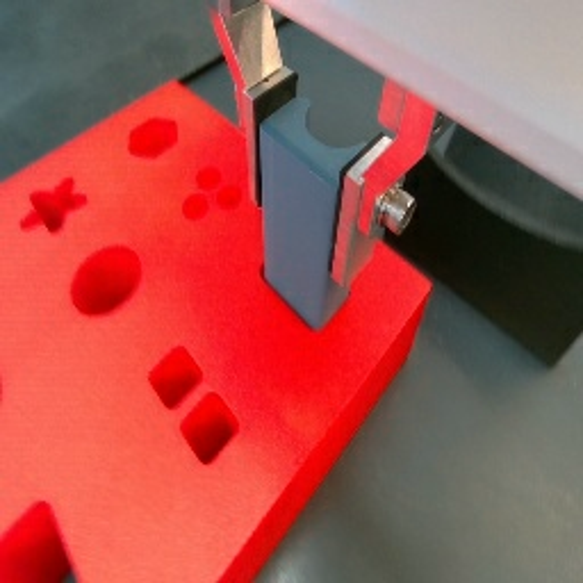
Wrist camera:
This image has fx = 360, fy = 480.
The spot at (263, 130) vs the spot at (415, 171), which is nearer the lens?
spot at (263, 130)
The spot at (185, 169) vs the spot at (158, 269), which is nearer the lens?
spot at (158, 269)
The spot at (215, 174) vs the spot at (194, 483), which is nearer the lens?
spot at (194, 483)
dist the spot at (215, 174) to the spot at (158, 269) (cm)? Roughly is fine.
6
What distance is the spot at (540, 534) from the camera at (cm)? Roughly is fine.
16
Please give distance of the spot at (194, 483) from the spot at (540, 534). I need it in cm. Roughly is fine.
16
